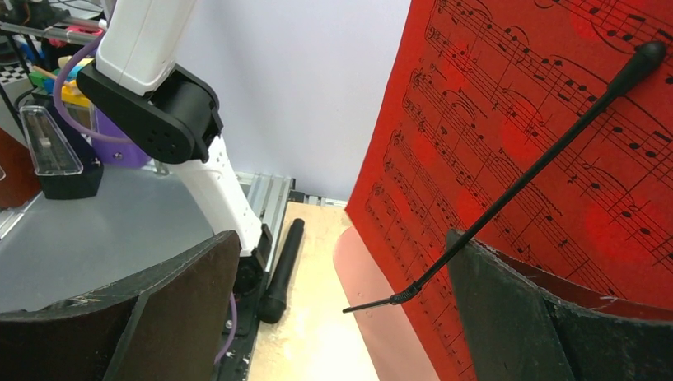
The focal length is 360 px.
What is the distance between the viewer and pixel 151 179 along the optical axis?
2.719 feet

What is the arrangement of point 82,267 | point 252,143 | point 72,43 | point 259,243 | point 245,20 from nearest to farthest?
point 259,243, point 245,20, point 82,267, point 252,143, point 72,43

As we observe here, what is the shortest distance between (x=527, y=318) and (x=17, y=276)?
83.2 cm

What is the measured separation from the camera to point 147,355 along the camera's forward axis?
0.263 feet

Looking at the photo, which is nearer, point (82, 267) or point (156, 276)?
point (156, 276)

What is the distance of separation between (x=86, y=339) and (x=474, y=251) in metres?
0.102

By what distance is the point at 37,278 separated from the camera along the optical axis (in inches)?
25.02

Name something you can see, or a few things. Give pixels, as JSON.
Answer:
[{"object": "black wire retainer", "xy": [526, 182]}]

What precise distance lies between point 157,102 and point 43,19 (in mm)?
1393

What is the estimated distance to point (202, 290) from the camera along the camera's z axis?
10.9cm

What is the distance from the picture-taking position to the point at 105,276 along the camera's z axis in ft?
2.147

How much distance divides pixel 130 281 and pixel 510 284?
97mm

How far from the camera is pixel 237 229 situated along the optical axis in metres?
0.516

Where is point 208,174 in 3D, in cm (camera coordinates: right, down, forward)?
(-15.7, -1.9, 44.4)

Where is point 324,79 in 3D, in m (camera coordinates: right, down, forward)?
(-0.023, -0.211, 0.680)

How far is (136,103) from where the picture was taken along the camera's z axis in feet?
1.164

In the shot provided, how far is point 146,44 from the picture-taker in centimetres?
32.7
